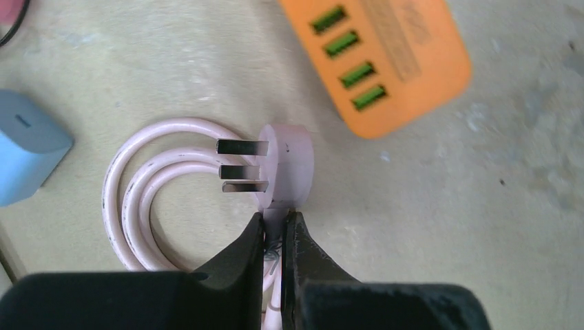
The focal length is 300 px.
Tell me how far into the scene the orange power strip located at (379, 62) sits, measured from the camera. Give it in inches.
4.2 inches
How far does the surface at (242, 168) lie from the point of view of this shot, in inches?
5.2 inches
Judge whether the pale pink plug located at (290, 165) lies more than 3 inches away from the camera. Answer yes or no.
yes
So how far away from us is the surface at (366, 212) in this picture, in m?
0.155 metres
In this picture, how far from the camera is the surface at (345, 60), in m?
0.107 metres
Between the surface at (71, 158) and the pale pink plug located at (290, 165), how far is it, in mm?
130 millimetres
